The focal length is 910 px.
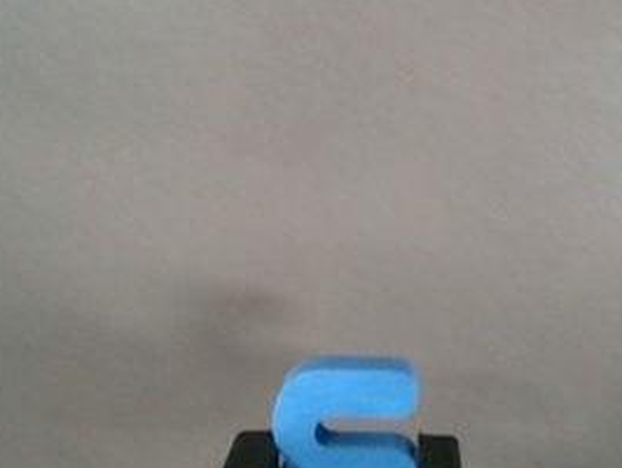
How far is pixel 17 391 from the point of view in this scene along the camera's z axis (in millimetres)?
208

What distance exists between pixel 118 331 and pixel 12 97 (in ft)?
0.181

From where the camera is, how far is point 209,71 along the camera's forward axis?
0.197 metres

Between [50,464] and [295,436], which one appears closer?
[295,436]

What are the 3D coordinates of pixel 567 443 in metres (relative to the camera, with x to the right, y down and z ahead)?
(0.059, 0.048, 0.208)

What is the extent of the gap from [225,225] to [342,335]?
0.036 m

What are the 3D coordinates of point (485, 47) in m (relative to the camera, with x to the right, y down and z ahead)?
(0.038, -0.041, 0.195)

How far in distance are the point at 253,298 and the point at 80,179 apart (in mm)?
45

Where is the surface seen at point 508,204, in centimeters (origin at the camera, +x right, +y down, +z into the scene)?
(4.4, -0.7, 20.0)

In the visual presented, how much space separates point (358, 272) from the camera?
0.203 metres

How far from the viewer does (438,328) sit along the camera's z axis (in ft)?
0.670

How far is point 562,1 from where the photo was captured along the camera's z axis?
193 millimetres

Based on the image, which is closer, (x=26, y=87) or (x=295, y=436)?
(x=295, y=436)

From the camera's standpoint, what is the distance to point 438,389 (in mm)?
206

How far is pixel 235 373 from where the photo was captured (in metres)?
0.207

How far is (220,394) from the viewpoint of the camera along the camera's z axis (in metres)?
0.207

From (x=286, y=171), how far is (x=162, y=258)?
0.108 feet

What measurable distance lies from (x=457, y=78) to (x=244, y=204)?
0.178 feet

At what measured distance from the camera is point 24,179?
201 millimetres

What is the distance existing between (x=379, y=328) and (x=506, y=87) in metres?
0.061
